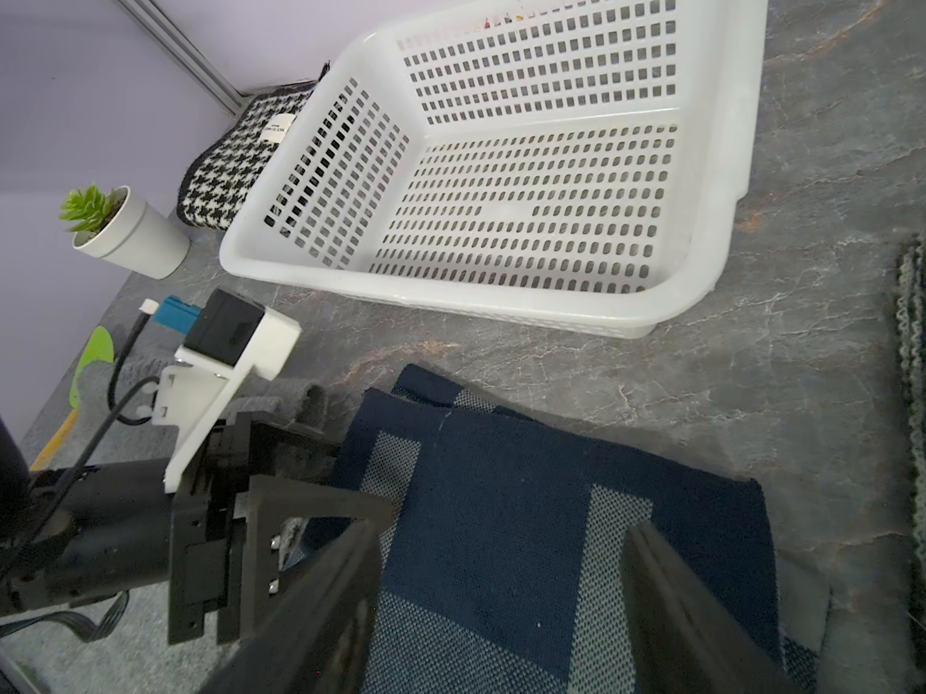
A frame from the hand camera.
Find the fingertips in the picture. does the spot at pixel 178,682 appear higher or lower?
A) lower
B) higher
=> A
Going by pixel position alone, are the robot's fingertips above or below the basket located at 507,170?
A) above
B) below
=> B
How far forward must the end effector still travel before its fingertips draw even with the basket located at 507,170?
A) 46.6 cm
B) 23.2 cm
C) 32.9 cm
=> C
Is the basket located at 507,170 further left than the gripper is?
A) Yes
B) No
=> B
